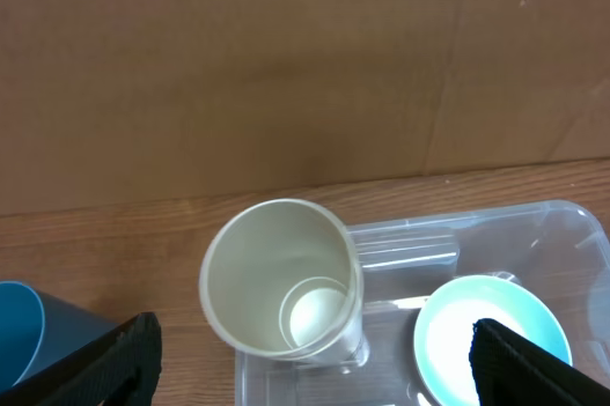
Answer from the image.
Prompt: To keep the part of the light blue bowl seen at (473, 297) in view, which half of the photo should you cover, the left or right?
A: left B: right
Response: A: left

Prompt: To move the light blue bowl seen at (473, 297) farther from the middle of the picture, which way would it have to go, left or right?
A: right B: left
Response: A: right

